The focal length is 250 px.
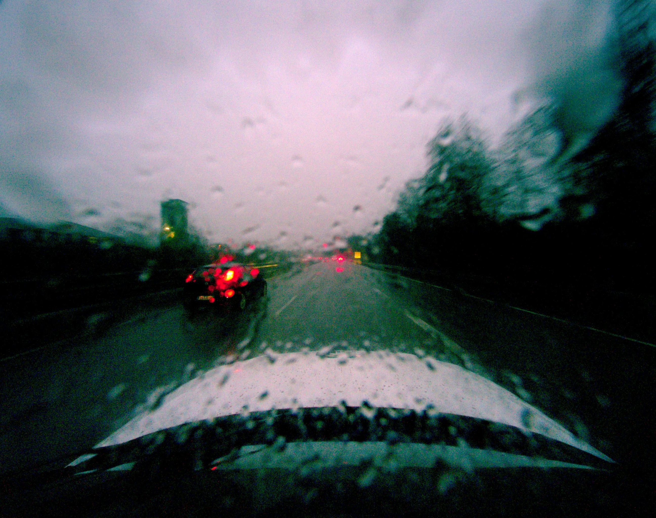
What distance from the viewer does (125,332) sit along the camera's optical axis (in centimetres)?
517

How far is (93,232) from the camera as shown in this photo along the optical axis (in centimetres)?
2379

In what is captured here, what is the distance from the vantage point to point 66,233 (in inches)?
805

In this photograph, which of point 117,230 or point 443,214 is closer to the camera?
point 443,214

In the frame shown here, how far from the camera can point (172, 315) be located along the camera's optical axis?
5382mm

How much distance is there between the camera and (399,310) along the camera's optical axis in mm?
7266

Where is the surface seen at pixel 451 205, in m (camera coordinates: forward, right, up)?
(19.15, 9.25, 4.02)

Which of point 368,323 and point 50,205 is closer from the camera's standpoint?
point 368,323

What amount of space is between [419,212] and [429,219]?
4.82ft

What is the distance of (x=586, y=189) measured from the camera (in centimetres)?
639

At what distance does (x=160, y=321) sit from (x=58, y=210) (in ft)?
78.0

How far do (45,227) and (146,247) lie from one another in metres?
8.47

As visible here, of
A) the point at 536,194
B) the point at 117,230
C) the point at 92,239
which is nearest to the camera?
the point at 536,194

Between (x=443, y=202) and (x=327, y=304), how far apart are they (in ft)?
47.6

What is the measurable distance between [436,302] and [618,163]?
562 cm

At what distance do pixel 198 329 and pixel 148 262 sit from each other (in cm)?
2734

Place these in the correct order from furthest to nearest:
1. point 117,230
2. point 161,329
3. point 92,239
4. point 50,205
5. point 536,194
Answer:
point 117,230
point 92,239
point 50,205
point 536,194
point 161,329

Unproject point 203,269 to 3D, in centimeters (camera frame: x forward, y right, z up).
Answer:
(583, -306, -28)

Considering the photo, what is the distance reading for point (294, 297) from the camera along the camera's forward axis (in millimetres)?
9898

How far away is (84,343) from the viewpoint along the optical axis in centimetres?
437

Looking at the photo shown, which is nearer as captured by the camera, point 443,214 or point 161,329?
point 161,329

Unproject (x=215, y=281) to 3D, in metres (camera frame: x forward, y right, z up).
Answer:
(5.81, -2.77, -0.56)

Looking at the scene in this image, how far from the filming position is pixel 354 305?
818cm
